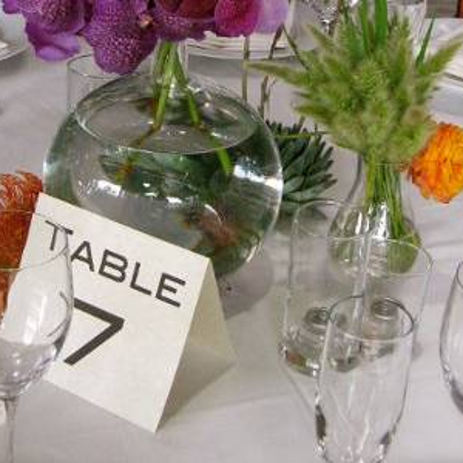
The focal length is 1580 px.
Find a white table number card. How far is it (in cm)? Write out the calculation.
Position in the image: (136, 318)
Edges: (43, 195), (179, 405)
Span in the image = √((179 - 43)² + (405 - 195)²) = 250 px
Physical span ≈ 18.1 cm
Distance = focal length × physical span / span in the image = 1580 × 18.1 / 250 = 114.4 cm
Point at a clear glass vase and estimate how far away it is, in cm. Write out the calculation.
Position in the image: (170, 162)
Edges: (68, 116), (278, 209)
Span in the image = √((278 - 68)² + (209 - 116)²) = 230 px
Physical span ≈ 17.8 cm
Distance = focal length × physical span / span in the image = 1580 × 17.8 / 230 = 122.3 cm
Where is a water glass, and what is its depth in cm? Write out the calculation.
Position in the image: (317, 277)
Edges: (295, 369), (335, 201)
Span in the image = √((335 - 295)² + (369 - 201)²) = 173 px
Physical span ≈ 13.1 cm
Distance = focal length × physical span / span in the image = 1580 × 13.1 / 173 = 119.6 cm
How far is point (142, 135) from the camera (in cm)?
121.4
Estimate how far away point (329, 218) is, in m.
1.218
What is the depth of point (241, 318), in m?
1.247
